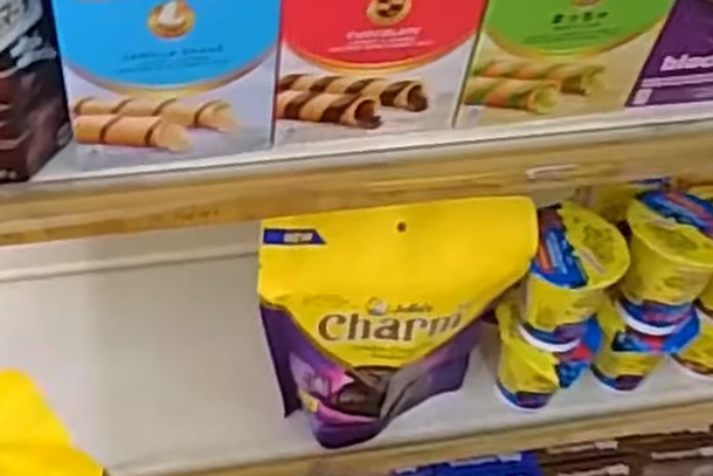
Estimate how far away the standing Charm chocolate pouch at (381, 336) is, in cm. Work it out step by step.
Opposite edges: (258, 252), (536, 252)
Physical size ≈ 17.3 cm
Size in the image = 536 − 258 = 278 px
Focal length ≈ 890 px
Distance from the camera = focal length × physical size / size in the image = 890 × 17.3 / 278 = 55.4 cm
